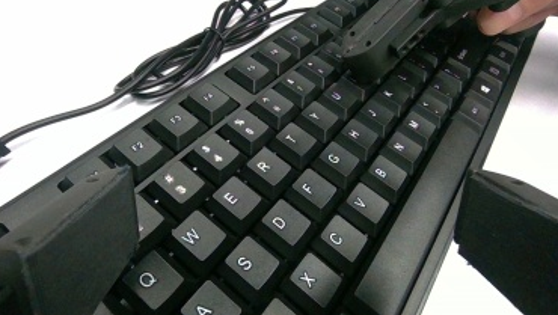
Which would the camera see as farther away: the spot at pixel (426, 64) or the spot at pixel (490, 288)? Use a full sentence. Of the spot at pixel (426, 64) and the spot at pixel (490, 288), the more remote from the camera is the spot at pixel (426, 64).
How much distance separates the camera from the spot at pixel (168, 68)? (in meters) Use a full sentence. The scene depth at the spot at pixel (168, 68) is 0.178 m.
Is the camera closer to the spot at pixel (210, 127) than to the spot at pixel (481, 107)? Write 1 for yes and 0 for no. 1
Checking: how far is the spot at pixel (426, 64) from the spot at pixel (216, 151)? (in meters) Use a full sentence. From the spot at pixel (426, 64) to the spot at pixel (216, 151) it is 0.138 m.
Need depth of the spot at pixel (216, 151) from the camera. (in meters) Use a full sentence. The spot at pixel (216, 151) lies at roughly 0.127 m from the camera.
